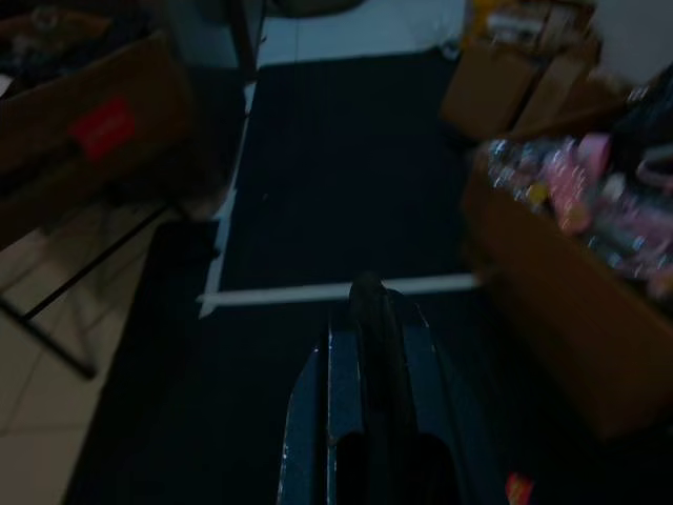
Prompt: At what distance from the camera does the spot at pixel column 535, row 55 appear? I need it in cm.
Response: about 108.1 cm

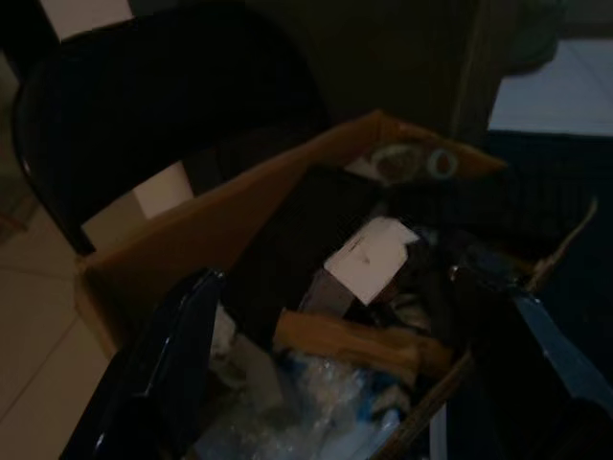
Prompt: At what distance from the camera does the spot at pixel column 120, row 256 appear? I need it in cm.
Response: about 38.8 cm

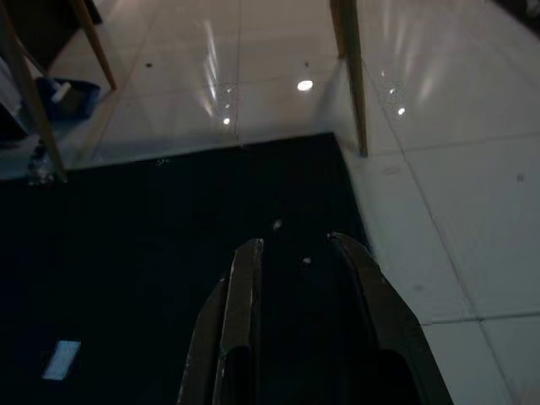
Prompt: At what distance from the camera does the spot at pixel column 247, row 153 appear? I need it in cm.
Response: about 116.7 cm

